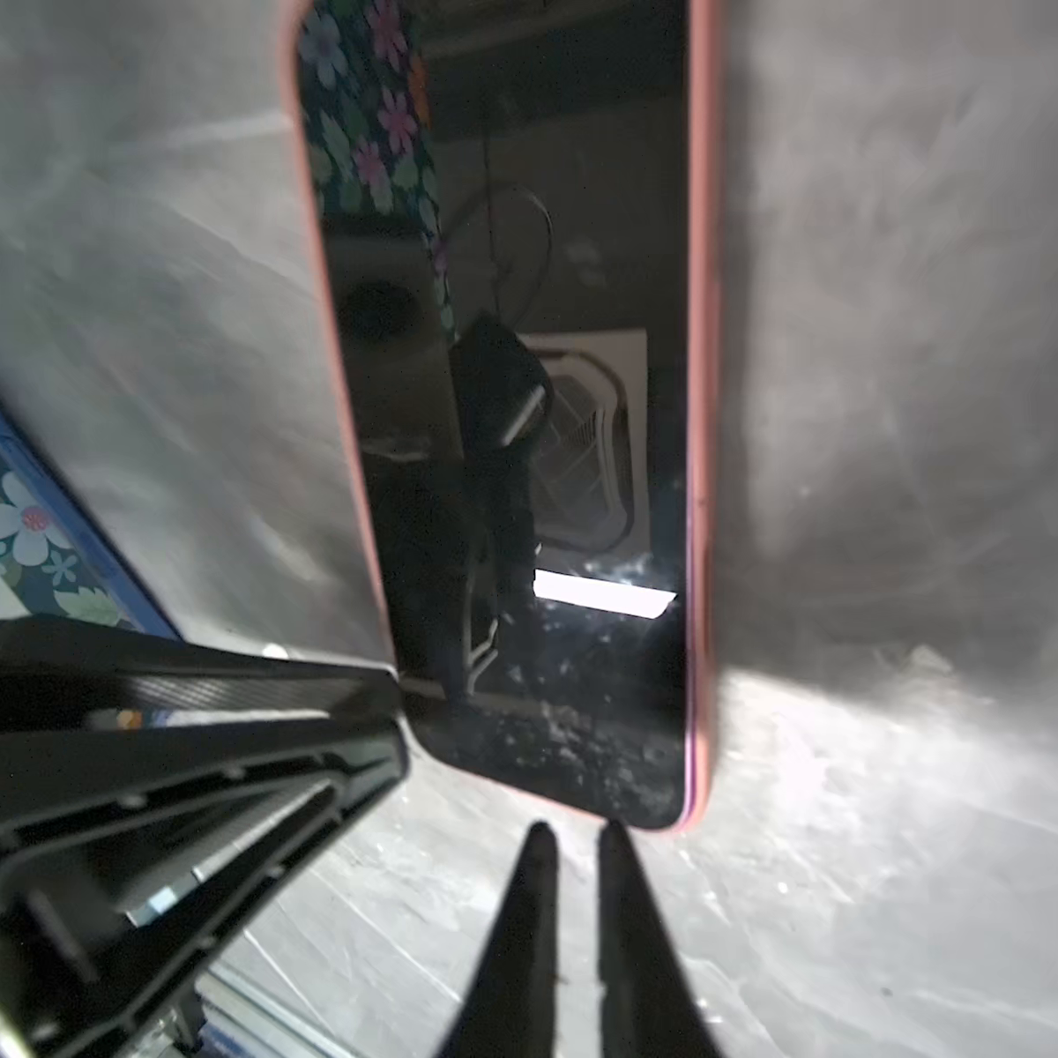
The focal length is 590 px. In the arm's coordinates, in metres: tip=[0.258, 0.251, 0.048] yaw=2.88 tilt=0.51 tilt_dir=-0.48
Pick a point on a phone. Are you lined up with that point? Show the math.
Phone: at (506, 141)
Going straight down, the gripper lands at: (623, 746)
Error right in the image: about -0.020 m
Error up in the image: about 0.098 m
Image right, in the arm's axes = (cos(yaw), sin(yaw)) = (cos(2.88), sin(2.88)) = (-0.966, 0.259)
Image up, in the arm's axes = (-sin(yaw), cos(yaw)) = (-0.259, -0.966)
Move = error right * image right + error up * image up = -0.020 * (-0.966, 0.259) + 0.098 * (-0.259, -0.966) = (-0.006, -0.100) m
Goal = tip + move = (0.258, 0.251) + (-0.006, -0.100) = (0.252, 0.151) m
Length of the move = sqrt((-0.006)^2 + (-0.100)^2) = 0.100 m
Lined up (within 0.02 m)? 0.100 >= 0.02, so no
